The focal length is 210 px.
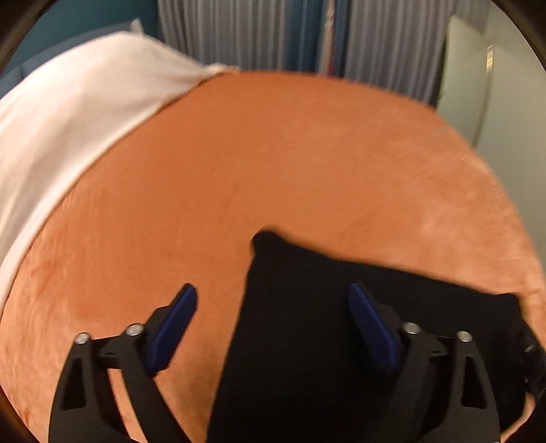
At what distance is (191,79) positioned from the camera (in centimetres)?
68.4

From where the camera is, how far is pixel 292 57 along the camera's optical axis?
1200mm

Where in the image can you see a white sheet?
[68,112]

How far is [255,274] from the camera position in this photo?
0.656 ft

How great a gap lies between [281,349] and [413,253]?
207 millimetres

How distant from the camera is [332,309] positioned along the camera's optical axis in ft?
0.478

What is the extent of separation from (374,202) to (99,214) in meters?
0.439

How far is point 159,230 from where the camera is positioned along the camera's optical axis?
0.808ft

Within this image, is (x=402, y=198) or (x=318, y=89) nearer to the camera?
(x=402, y=198)

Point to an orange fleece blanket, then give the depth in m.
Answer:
[273,164], 0.337 m

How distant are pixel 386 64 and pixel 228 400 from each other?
185.0 centimetres

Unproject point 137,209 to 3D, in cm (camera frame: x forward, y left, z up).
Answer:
(27.1, 20.5, 3.0)

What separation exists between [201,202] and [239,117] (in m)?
0.316

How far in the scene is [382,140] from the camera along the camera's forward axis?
0.425m

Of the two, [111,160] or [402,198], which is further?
[111,160]

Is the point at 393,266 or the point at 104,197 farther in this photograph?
the point at 104,197

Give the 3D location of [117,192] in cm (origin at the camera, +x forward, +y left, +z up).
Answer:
(29.7, 27.5, 6.5)

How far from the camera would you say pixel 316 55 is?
45.06 inches

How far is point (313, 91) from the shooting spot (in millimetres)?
688
